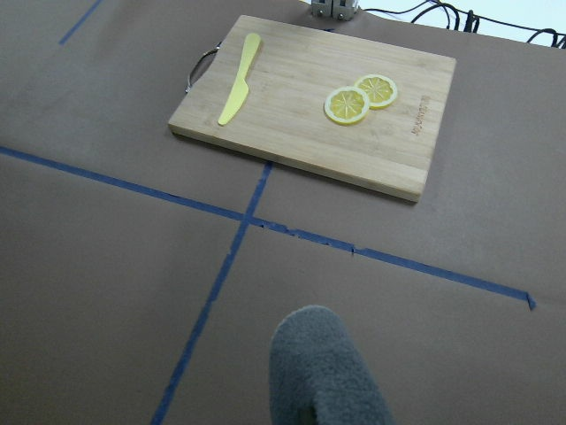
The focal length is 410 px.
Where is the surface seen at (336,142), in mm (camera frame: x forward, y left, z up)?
(504, -65, 85)

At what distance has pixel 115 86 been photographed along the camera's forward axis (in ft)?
1.945

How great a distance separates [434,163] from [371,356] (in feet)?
0.807

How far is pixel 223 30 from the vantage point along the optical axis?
645 mm

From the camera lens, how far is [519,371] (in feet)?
1.245

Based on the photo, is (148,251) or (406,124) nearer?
(148,251)

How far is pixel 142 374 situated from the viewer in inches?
15.46

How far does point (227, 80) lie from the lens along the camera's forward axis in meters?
0.565

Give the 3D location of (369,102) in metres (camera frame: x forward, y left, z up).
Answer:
(0.527, -0.110, 0.140)

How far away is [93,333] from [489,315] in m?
0.399

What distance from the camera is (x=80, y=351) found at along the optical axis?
0.407m

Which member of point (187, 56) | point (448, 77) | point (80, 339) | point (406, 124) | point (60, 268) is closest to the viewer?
point (80, 339)

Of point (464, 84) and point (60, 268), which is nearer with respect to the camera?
point (60, 268)

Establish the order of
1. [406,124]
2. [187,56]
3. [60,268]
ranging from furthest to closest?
[187,56], [406,124], [60,268]

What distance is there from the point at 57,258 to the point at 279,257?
9.83 inches

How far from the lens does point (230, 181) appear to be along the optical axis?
0.500 m

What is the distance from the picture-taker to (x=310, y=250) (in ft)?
1.477

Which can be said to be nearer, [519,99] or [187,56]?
[519,99]

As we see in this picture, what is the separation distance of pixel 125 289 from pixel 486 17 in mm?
710

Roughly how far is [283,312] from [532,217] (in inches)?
11.76

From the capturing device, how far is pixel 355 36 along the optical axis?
2.038ft

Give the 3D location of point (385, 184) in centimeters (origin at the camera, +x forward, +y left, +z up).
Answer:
(47.2, -11.7, 3.1)

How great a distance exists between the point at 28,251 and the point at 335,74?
1.446 ft
